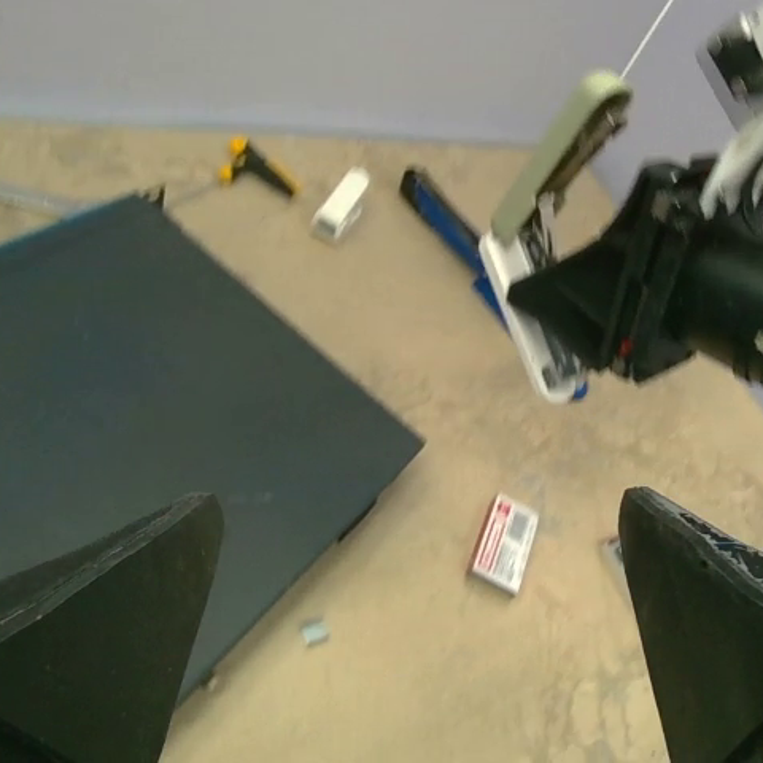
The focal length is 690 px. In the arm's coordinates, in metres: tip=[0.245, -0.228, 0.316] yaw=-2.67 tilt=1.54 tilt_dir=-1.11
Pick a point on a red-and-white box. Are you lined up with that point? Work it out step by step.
Red-and-white box: at (504, 541)
Spot straight below the gripper: below the picture
Gap right in the picture ≈ 0.169 m
Gap up in the picture ≈ 0.163 m
Picture right, in the arm's axes = (cos(yaw), sin(yaw)) = (cos(-2.67), sin(-2.67)) = (-0.891, -0.454)
Picture up, in the arm's axes = (-sin(yaw), cos(yaw)) = (0.454, -0.891)
Move = gap right × picture right + gap up × picture up = 0.169 × (-0.891, -0.454) + 0.163 × (0.454, -0.891) = (-0.077, -0.222) m
Goal = tip + move = (0.245, -0.228) + (-0.077, -0.222) = (0.168, -0.450) m
Length of the move = √((-0.077)² + (-0.222)²) = 0.235 m
Lined up (within 0.02 m)? 0.235 ≥ 0.02, so no
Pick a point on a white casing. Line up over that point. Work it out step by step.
White casing: at (504, 255)
Spot straight below the gripper: below the picture
Gap right in the picture ≈ 0.079 m
Gap up in the picture ≈ 0.234 m
Picture right, in the arm's axes = (cos(yaw), sin(yaw)) = (cos(-2.67), sin(-2.67)) = (-0.891, -0.454)
Picture up, in the arm's axes = (-sin(yaw), cos(yaw)) = (0.454, -0.891)
Move = gap right × picture right + gap up × picture up = 0.079 × (-0.891, -0.454) + 0.234 × (0.454, -0.891) = (0.036, -0.244) m
Goal = tip + move = (0.245, -0.228) + (0.036, -0.244) = (0.281, -0.472) m
Length of the move = √(0.036² + (-0.244)²) = 0.247 m
Lined up before the move (within 0.02 m)? 0.247 ≥ 0.02, so no
